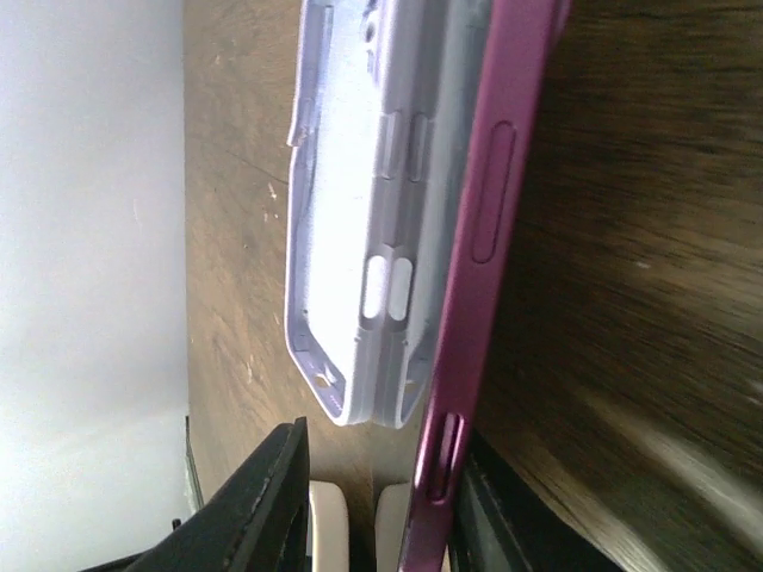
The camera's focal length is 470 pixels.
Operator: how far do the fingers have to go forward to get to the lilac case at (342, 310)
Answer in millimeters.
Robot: Around 83 mm forward.
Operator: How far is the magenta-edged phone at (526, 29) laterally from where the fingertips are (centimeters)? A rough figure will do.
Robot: Probably 2 cm to the right.
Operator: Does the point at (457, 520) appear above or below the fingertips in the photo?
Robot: The point at (457, 520) appears below the fingertips in the photo.
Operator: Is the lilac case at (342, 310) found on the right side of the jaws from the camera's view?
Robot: no
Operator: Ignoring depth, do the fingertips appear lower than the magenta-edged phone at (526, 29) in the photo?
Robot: Yes.
